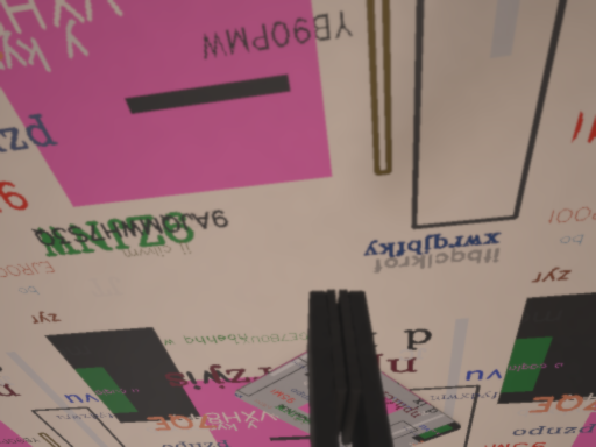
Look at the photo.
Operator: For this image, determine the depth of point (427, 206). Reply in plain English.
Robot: The camera is 10.5 cm from point (427, 206).
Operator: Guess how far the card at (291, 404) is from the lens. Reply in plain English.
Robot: It's about 16.8 cm away.
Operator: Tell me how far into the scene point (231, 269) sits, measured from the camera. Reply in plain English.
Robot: 12.2 cm, roughly.
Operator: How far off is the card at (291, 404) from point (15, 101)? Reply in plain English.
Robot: 14.1 cm or so.
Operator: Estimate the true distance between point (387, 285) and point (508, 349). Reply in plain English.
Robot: Looks like 5.6 cm.
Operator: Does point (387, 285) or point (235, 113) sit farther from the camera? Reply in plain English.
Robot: Probably point (387, 285).
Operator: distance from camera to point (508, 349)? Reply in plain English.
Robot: 14.2 cm from the camera.
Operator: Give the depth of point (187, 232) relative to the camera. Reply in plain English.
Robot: 11.3 cm, roughly.
